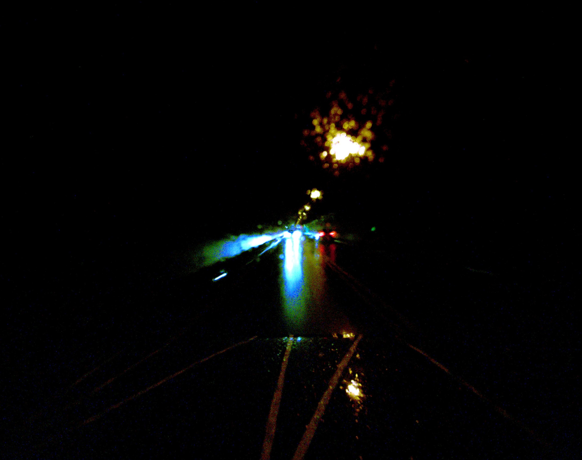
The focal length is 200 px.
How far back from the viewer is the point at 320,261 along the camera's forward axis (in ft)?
33.6

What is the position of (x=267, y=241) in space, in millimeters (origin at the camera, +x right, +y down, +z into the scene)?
(-3051, 1212, 25813)

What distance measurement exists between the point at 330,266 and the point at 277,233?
3325 cm

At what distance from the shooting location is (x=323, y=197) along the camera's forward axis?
2307 centimetres

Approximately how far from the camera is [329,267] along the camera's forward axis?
8.67m

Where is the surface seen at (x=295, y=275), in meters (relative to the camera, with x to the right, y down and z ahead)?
(0.12, 1.56, 7.42)

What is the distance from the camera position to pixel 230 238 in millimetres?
11257

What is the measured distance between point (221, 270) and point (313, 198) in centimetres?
1612

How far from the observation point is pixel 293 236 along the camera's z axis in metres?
37.2

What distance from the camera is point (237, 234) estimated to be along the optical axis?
41.9 ft

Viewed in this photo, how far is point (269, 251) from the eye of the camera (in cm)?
1563

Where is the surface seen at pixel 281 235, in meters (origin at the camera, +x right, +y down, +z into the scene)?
(-2.67, 0.84, 51.05)

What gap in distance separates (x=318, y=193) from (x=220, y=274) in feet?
46.2

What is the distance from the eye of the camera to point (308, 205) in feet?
91.7

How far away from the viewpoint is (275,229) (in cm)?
3975
